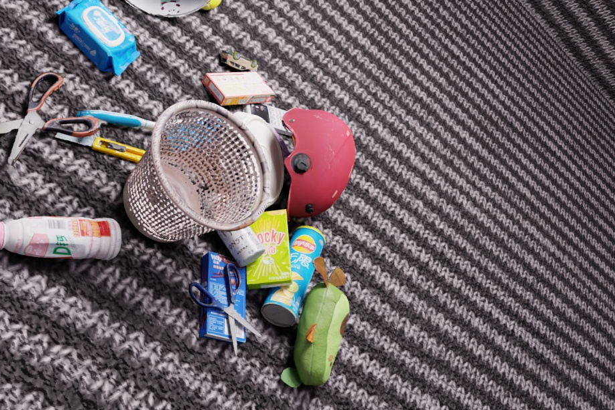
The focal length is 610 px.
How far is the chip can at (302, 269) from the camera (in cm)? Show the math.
Edges: (311, 226), (275, 325)
Actual span parallel to the image plane ≈ 21.0 cm
Span in pixels = √((311 − 275)² + (325 − 226)²) = 105 px
Distance = focal length × actual span ÷ span in pixels = 610 × 21.0 ÷ 105 = 122.0 cm
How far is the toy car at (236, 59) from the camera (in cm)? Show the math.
Edges: (220, 52), (256, 70)
Actual span parallel to the image plane ≈ 9.2 cm
Span in pixels = √((256 − 220)² + (70 − 52)²) = 40 px
Distance = focal length × actual span ÷ span in pixels = 610 × 9.2 ÷ 40 = 140.3 cm
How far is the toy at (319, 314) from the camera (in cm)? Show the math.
Edges: (338, 267), (304, 385)
Actual span parallel to the image plane ≈ 23.2 cm
Span in pixels = √((338 − 304)² + (385 − 267)²) = 123 px
Distance = focal length × actual span ÷ span in pixels = 610 × 23.2 ÷ 123 = 115.1 cm
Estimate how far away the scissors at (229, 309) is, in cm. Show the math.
Edges: (209, 252), (236, 354)
Actual span parallel to the image plane ≈ 18.8 cm
Span in pixels = √((236 − 209)² + (354 − 252)²) = 106 px
Distance = focal length × actual span ÷ span in pixels = 610 × 18.8 ÷ 106 = 108.2 cm
